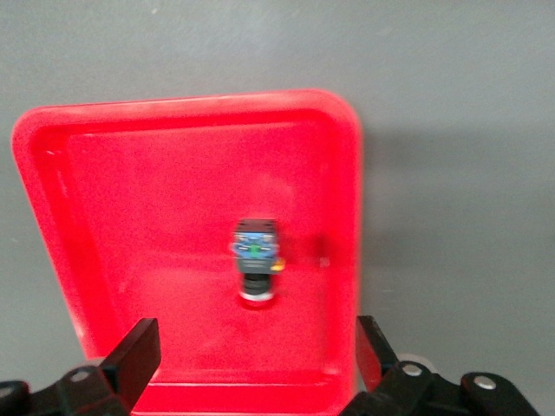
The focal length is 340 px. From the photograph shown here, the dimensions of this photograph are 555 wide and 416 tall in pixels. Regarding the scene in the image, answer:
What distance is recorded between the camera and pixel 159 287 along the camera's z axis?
0.33 meters

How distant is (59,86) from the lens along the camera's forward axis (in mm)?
265

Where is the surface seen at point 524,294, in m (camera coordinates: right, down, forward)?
(0.232, 0.079, 0.317)

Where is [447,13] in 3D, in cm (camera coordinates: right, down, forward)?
(11.8, -14.0, 23.5)

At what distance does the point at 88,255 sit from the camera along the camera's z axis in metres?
0.31

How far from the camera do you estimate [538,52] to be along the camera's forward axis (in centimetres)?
24.1

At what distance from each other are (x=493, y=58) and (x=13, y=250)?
45.1 centimetres

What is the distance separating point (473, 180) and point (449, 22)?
0.406ft

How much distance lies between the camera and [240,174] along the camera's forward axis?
28.5 centimetres

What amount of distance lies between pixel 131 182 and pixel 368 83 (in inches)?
8.40

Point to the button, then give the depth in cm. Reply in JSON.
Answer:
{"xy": [256, 260], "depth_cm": 28.1}

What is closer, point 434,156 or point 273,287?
point 434,156

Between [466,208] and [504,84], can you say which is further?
[466,208]

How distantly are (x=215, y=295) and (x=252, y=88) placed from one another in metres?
0.20

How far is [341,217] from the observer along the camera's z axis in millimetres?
277

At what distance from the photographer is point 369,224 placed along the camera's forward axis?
0.30m

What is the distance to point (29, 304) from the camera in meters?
0.35

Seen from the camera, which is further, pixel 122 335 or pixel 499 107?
pixel 122 335
